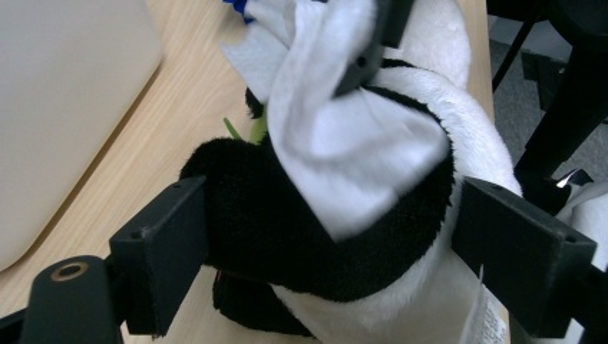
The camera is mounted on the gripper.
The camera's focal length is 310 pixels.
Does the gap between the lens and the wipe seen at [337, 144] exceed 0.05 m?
yes

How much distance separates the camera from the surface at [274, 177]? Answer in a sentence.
Relative to the camera, the surface at [274, 177] sits at a depth of 0.108 m.

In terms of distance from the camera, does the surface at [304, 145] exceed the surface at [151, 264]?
yes

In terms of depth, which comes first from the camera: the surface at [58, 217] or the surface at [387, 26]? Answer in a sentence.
Comparing the surface at [58, 217] and the surface at [387, 26], the smaller distance from the camera belongs to the surface at [387, 26].

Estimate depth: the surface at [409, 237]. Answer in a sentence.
By my estimate, the surface at [409, 237] is 0.101 m from the camera.

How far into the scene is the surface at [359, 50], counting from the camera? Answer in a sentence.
The camera sees the surface at [359, 50] at a depth of 0.098 m.

